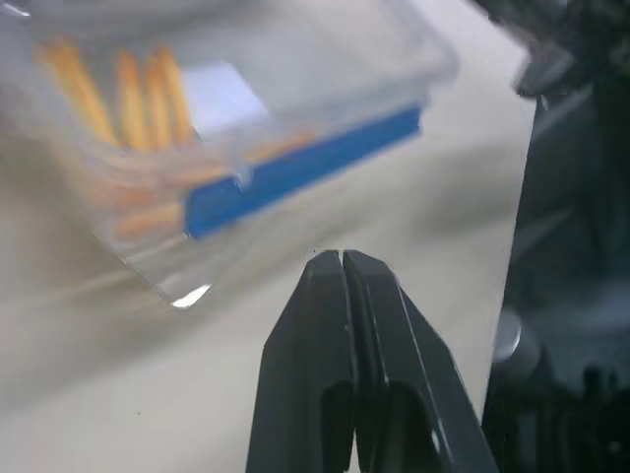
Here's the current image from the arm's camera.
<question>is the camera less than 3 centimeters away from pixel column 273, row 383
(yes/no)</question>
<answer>no</answer>
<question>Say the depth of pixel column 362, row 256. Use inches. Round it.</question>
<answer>The camera is 3 inches from pixel column 362, row 256.</answer>
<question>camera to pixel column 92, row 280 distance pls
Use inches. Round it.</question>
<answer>6 inches from the camera.</answer>
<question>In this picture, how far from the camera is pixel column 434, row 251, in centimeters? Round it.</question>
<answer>Depth: 23 centimeters.</answer>
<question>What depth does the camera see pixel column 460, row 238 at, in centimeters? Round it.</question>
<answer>That's 24 centimeters.</answer>
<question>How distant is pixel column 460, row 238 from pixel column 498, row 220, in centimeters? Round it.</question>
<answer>Best guess: 4 centimeters.</answer>
